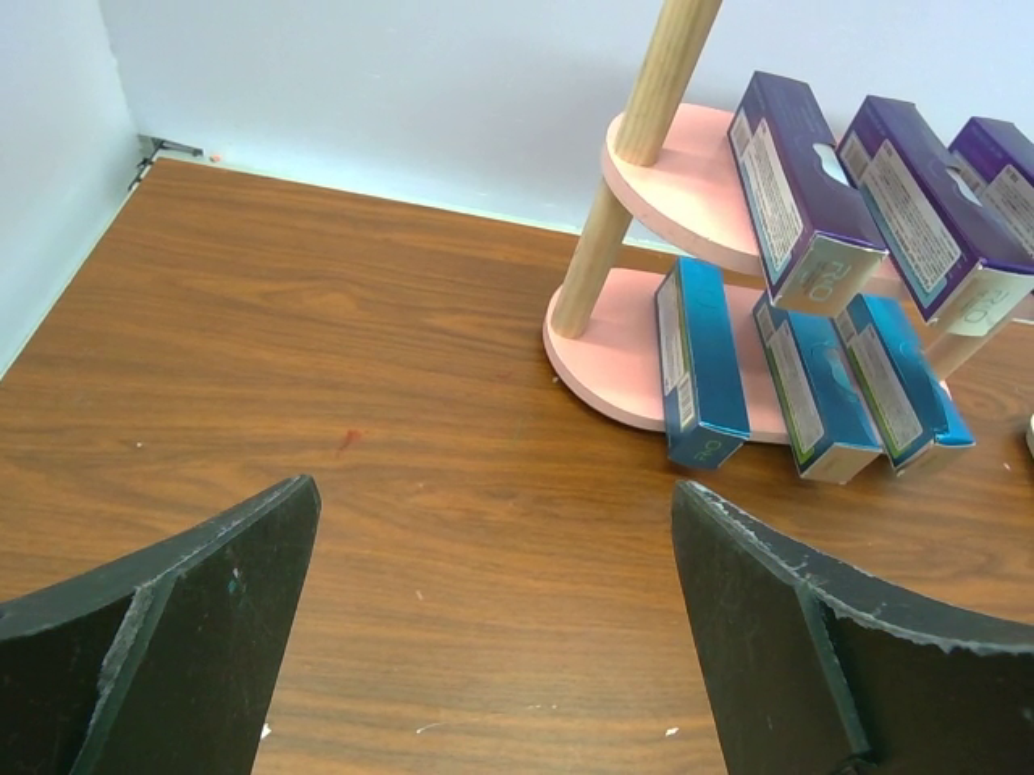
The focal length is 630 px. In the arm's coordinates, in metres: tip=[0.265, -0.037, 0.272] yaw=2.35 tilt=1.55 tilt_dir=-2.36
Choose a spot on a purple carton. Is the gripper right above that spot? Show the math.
Purple carton: pixel (963, 267)
Going straight down, the gripper lands at: (412, 740)
Error right in the image ≈ 0.254 m
Error up in the image ≈ 0.190 m
Image right, in the arm's axes = (cos(yaw), sin(yaw)) = (cos(2.35), sin(2.35)) = (-0.703, 0.711)
Image up, in the arm's axes = (-sin(yaw), cos(yaw)) = (-0.711, -0.703)
Move = error right * image right + error up * image up = 0.254 * (-0.703, 0.711) + 0.190 * (-0.711, -0.703) = (-0.314, 0.047) m
New position = tip + move = (0.265, -0.037) + (-0.314, 0.047) = (-0.049, 0.010) m
Distance to move = sqrt((-0.314)^2 + 0.047^2) = 0.317 m
Lined up (within 0.02 m)? 0.317 >= 0.02, so no
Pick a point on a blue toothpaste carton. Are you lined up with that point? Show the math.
Blue toothpaste carton: pixel (705, 404)
Going straight down, the gripper lands at: (412, 740)
Error right in the image ≈ 0.176 m
Error up in the image ≈ 0.204 m
Image right, in the arm's axes = (cos(yaw), sin(yaw)) = (cos(2.35), sin(2.35)) = (-0.703, 0.711)
Image up, in the arm's axes = (-sin(yaw), cos(yaw)) = (-0.711, -0.703)
Move = error right * image right + error up * image up = 0.176 * (-0.703, 0.711) + 0.204 * (-0.711, -0.703) = (-0.269, -0.018) m
New position = tip + move = (0.265, -0.037) + (-0.269, -0.018) = (-0.004, -0.055) m
Distance to move = sqrt((-0.269)^2 + (-0.018)^2) = 0.270 m
Lined up (within 0.02 m)? 0.270 >= 0.02, so no
